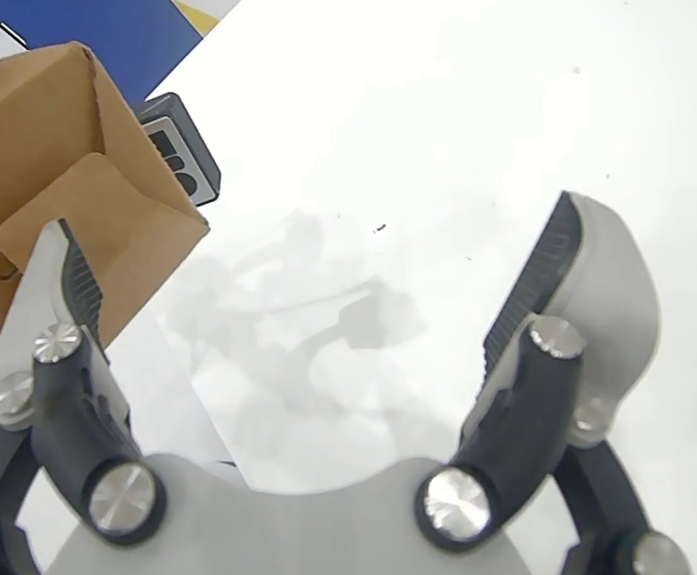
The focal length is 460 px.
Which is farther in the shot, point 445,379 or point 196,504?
point 445,379

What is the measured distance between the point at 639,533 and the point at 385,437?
0.259 metres

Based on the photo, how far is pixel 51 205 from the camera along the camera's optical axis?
0.136 m

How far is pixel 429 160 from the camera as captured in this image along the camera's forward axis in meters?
0.395

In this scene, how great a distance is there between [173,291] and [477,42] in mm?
393

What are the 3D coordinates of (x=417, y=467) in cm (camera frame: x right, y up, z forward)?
(1.0, -2.4, 6.9)

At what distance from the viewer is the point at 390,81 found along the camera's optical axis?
446 mm

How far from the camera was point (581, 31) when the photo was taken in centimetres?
38.5

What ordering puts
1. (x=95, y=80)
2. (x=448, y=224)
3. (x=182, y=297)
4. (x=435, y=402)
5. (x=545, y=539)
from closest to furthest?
(x=95, y=80)
(x=545, y=539)
(x=435, y=402)
(x=448, y=224)
(x=182, y=297)

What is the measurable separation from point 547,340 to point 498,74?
1.291 ft

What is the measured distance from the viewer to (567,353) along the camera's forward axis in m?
0.078

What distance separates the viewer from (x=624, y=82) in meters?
0.354

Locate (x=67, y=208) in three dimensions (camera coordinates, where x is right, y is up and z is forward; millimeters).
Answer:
(-94, 25, 141)

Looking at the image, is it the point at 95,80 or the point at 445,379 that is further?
the point at 445,379

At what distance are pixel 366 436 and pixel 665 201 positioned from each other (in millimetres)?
252

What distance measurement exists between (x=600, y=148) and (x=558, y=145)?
27 millimetres

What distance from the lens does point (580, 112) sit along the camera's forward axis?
14.16 inches

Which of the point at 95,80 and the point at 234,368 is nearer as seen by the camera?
the point at 95,80

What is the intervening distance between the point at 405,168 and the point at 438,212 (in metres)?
0.056

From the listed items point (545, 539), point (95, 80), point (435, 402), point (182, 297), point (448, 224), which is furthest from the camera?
point (182, 297)

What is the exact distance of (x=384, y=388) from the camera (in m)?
0.343

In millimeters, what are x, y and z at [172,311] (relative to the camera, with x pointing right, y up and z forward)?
(-169, -26, 446)

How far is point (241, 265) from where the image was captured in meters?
0.432
